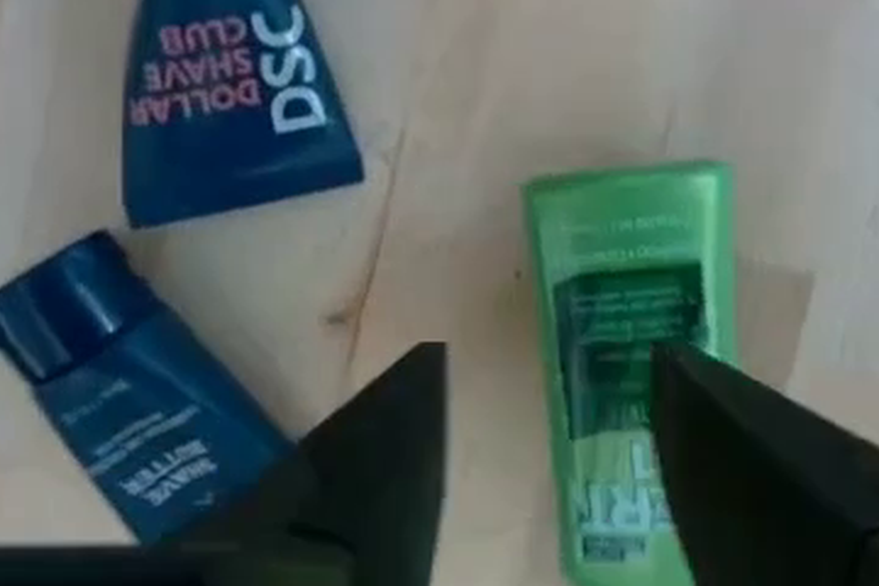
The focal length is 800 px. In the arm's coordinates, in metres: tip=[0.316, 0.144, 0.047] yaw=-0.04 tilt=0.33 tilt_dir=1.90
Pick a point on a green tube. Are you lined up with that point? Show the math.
Green tube: at (633, 401)
Spot straight below the gripper: (571, 349)
Offset right in the image ≈ 0.011 m
Offset up in the image ≈ -0.009 m
Image right, in the arm's axes = (cos(yaw), sin(yaw)) = (cos(-0.04), sin(-0.04)) = (0.999, -0.040)
Image up, in the arm's axes = (-sin(yaw), cos(yaw)) = (0.040, 0.999)
Move = offset right × image right + offset up × image up = 0.011 × (0.999, -0.040) + (-0.009) × (0.040, 0.999) = (0.011, -0.009) m
Target = tip + move = (0.316, 0.144) + (0.011, -0.009) = (0.327, 0.135) m
Distance to move = √(0.011² + (-0.009)²) = 0.014 m
Lined up (within 0.02 m)? 0.014 < 0.02, so yes
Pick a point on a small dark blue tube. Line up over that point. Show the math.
Small dark blue tube: at (130, 401)
Spot straight below the gripper: (571, 349)
Offset right in the image ≈ -0.083 m
Offset up in the image ≈ -0.012 m
Image right, in the arm's axes = (cos(yaw), sin(yaw)) = (cos(-0.04), sin(-0.04)) = (0.999, -0.040)
Image up, in the arm's axes = (-sin(yaw), cos(yaw)) = (0.040, 0.999)
Move = offset right × image right + offset up × image up = -0.083 × (0.999, -0.040) + (-0.012) × (0.040, 0.999) = (-0.083, -0.009) m
Target = tip + move = (0.316, 0.144) + (-0.083, -0.009) = (0.233, 0.135) m
Distance to move = √((-0.083)² + (-0.009)²) = 0.083 m
Already lined up (within 0.02 m)? 0.083 ≥ 0.02, so no
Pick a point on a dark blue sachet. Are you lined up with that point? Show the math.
Dark blue sachet: at (213, 47)
Spot straight below the gripper: (571, 349)
Offset right in the image ≈ -0.066 m
Offset up in the image ≈ 0.053 m
Image right, in the arm's axes = (cos(yaw), sin(yaw)) = (cos(-0.04), sin(-0.04)) = (0.999, -0.040)
Image up, in the arm's axes = (-sin(yaw), cos(yaw)) = (0.040, 0.999)
Move = offset right × image right + offset up × image up = -0.066 × (0.999, -0.040) + 0.053 × (0.040, 0.999) = (-0.064, 0.056) m
Target = tip + move = (0.316, 0.144) + (-0.064, 0.056) = (0.252, 0.200) m
Distance to move = √((-0.064)² + 0.056²) = 0.085 m
Lined up (within 0.02 m)? 0.085 ≥ 0.02, so no
